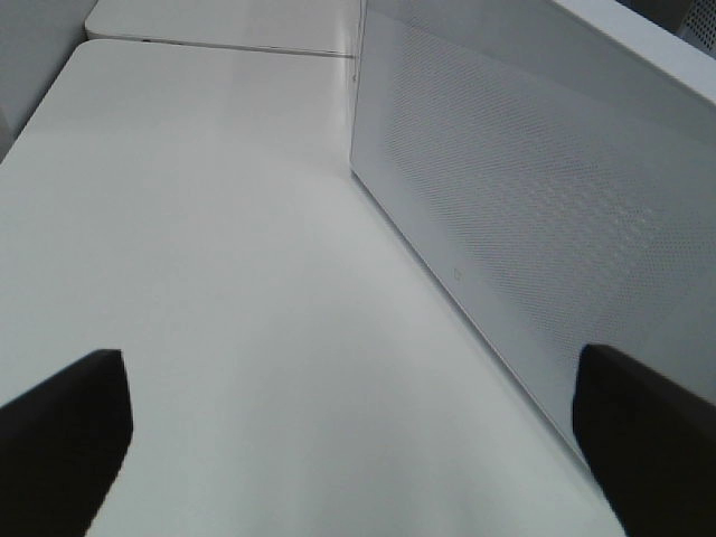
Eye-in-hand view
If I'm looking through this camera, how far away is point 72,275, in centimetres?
roughly 44.2 cm
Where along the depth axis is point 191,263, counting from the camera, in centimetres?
roughly 45.9 cm
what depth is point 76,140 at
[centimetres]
roughly 55.1 cm
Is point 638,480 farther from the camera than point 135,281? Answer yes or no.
no
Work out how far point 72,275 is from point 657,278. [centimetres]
roughly 41.0 cm
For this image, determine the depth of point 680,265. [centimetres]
roughly 25.9 cm
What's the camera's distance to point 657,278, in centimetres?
roughly 27.3 cm
